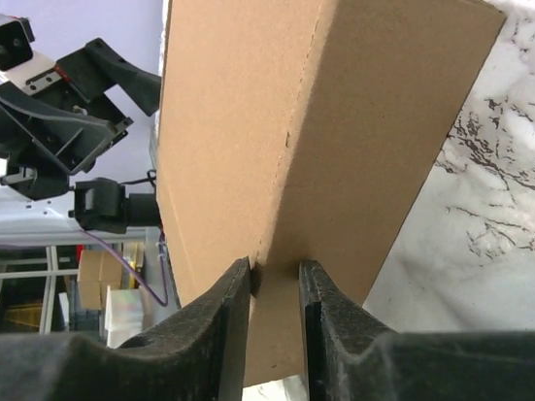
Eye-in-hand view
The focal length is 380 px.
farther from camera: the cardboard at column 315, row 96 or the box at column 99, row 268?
The box.
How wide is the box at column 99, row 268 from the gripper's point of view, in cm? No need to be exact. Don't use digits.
Ten centimetres.
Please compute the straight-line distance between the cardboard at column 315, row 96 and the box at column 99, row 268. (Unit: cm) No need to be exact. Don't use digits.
One hundred five centimetres.
